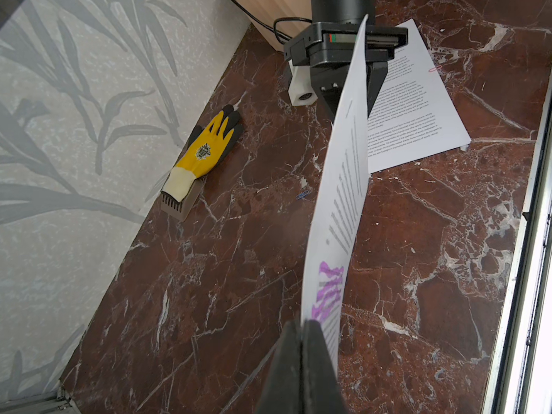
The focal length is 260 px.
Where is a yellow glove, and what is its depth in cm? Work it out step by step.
Pixel: (205, 152)
Endpoints: (169, 194), (238, 114)
Apparent size = sqrt((238 - 169)**2 + (194 - 114)**2) = 106 px
Physical size ~ 23.1 cm
Depth = focal length * physical size / apparent size = 260 * 23.1 / 106 = 56.7 cm
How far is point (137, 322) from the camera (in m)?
0.534
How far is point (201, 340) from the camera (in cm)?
46.7
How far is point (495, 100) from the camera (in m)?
0.428
